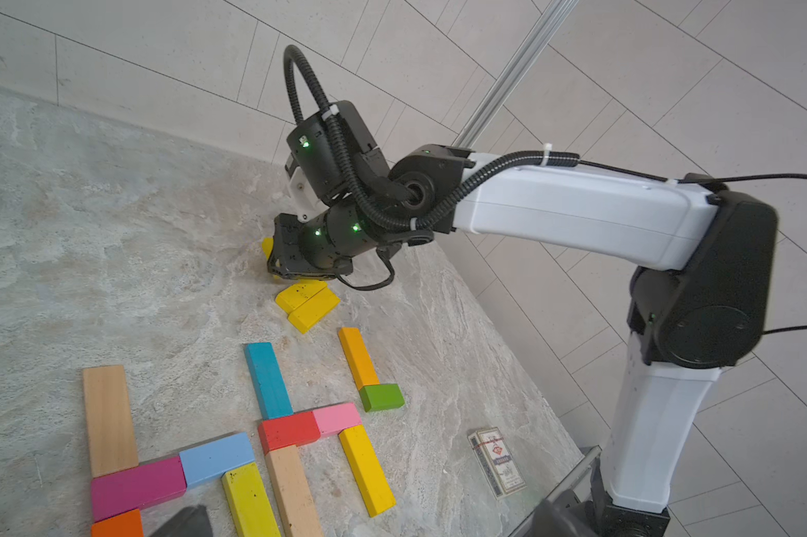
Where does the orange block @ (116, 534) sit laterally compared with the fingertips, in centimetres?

From here, 18.0 cm left.

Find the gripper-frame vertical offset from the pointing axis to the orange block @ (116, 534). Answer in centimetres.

It's 14.6 cm down in the gripper's frame.

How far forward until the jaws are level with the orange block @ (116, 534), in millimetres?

Roughly 91 mm ahead of the tips.

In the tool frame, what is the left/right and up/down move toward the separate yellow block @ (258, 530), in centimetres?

Shift 9.7 cm left and 19.2 cm down.

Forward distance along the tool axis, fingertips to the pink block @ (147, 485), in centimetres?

Roughly 12.4 cm.

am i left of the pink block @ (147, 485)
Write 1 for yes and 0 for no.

0

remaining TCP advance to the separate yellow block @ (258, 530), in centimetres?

Around 12.5 cm forward.

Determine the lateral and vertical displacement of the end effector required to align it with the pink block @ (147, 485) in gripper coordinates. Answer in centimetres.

You'd move 17.5 cm left and 14.0 cm down.

